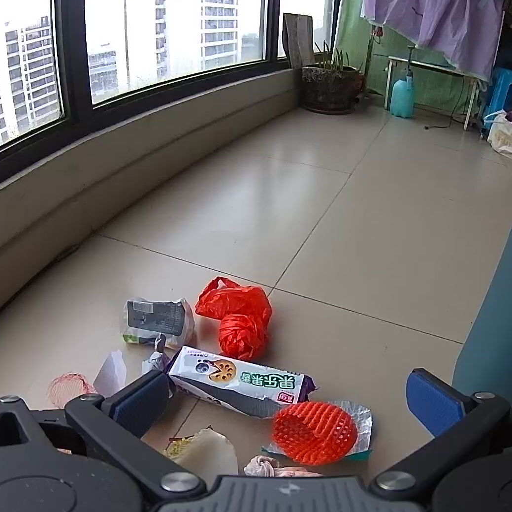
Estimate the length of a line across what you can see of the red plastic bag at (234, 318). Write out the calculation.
Actual size ≈ 11.4 cm
Edges: (195, 308), (267, 328)
Apparent size = sqrt((267 - 195)^2 + (328 - 308)^2) = 75 px
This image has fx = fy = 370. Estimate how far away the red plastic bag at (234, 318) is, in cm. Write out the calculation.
Depth = focal length * actual size / apparent size = 370 * 11.4 / 75 = 56.2 cm
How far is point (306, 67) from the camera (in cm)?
154.9
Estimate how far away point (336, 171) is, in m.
1.079
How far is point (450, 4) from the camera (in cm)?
127.0
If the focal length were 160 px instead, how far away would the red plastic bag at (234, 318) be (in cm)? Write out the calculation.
Depth = focal length * actual size / apparent size = 160 * 11.4 / 75 = 24.3 cm
